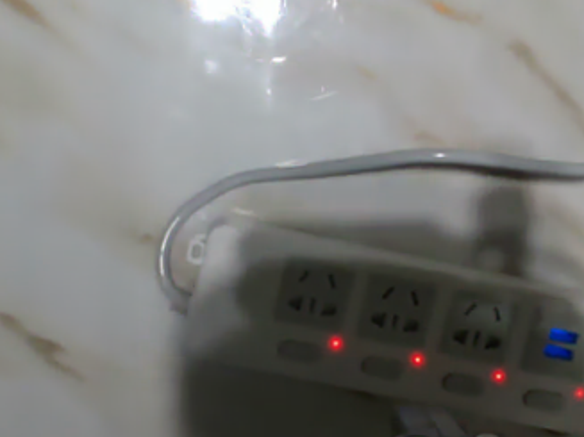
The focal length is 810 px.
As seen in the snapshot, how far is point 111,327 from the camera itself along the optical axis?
426 millimetres

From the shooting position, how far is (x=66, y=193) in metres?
0.414

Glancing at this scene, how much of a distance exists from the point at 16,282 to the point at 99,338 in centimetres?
5.1

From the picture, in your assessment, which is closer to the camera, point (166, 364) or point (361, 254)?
point (361, 254)

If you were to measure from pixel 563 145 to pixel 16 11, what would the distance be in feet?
0.922

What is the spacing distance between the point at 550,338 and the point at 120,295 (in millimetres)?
221

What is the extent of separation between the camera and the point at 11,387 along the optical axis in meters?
0.429

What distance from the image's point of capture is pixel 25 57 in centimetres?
40.3

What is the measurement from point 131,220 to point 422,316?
0.156m

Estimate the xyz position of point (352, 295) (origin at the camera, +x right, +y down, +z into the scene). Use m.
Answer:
(0.030, 0.038, 0.395)

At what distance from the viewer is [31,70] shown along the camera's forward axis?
0.404 meters

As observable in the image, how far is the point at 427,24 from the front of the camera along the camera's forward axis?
40.6 cm

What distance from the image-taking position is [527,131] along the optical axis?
41.6cm

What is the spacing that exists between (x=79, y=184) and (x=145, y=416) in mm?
130

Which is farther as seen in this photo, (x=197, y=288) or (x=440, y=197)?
(x=440, y=197)

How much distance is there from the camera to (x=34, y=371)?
1.406 ft

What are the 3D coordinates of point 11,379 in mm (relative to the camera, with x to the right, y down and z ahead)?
(-150, 86, 429)

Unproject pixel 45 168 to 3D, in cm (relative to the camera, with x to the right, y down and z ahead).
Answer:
(-12.5, -2.5, 41.1)

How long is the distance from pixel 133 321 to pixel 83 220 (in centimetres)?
6.0

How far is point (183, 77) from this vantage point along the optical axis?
0.407m

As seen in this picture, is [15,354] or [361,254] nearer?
[361,254]
